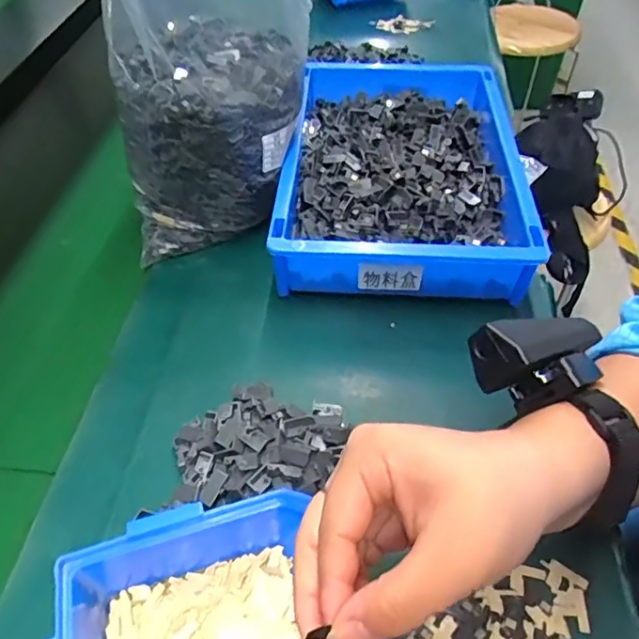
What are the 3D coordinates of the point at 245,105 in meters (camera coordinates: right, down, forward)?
(-0.056, -0.162, 0.404)

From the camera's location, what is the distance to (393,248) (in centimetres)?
39.5

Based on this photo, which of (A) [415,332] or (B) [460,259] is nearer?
(B) [460,259]

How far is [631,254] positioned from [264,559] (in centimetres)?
159.8

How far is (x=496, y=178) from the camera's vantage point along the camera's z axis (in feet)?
1.57

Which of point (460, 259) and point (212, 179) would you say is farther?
point (212, 179)

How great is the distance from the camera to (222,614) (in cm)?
28.7

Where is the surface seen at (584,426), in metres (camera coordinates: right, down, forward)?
(0.121, 0.049, 0.243)

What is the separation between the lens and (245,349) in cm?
42.8

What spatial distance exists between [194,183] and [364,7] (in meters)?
0.61

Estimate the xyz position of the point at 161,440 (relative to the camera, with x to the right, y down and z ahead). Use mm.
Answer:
(-110, 84, 371)

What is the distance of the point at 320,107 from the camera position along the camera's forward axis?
60.3 cm

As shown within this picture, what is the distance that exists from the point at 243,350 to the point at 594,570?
278mm

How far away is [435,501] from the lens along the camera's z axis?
7.84 inches

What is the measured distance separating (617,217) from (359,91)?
53.97 inches

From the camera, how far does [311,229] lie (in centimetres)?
46.2

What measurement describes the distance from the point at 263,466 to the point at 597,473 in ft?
0.63

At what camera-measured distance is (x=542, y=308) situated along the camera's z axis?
1.437ft

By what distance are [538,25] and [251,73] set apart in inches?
57.25

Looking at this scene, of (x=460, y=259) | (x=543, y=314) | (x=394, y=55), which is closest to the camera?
(x=460, y=259)

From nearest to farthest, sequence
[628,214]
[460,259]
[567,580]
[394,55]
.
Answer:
[567,580]
[460,259]
[394,55]
[628,214]

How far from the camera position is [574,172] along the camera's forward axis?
0.86 meters

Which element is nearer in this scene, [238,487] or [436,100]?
[238,487]
